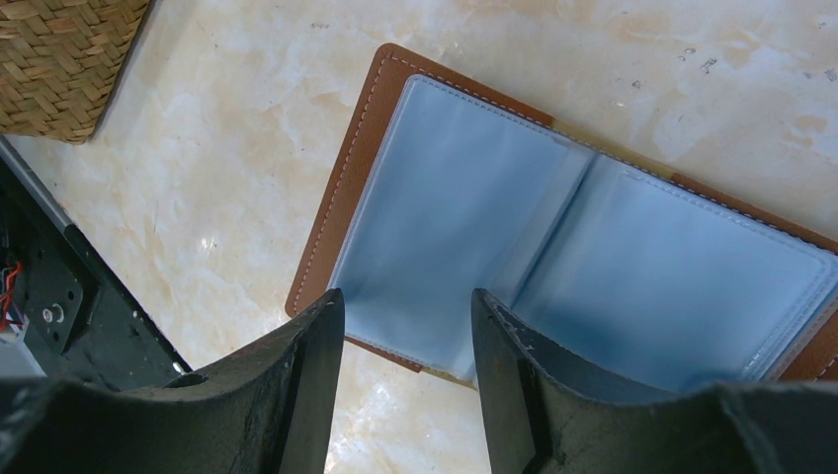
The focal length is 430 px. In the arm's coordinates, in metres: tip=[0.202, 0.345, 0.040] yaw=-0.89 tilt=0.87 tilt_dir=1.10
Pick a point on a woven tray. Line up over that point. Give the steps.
Woven tray: at (65, 37)
Where the gripper would land: (408, 298)
Gap right in the picture: about -0.174 m
Gap up in the picture: about 0.110 m
Picture right, in the arm's axes = (cos(yaw), sin(yaw)) = (cos(-0.89), sin(-0.89)) = (0.629, -0.777)
Picture up, in the arm's axes = (-sin(yaw), cos(yaw)) = (0.777, 0.629)
Move = gap right * picture right + gap up * picture up = -0.174 * (0.629, -0.777) + 0.110 * (0.777, 0.629) = (-0.024, 0.204) m
Goal = tip + move = (0.202, 0.345) + (-0.024, 0.204) = (0.178, 0.549) m
Distance to move = sqrt((-0.024)^2 + 0.204^2) = 0.205 m
Lined up to begin with (within 0.02 m)? 0.205 >= 0.02, so no
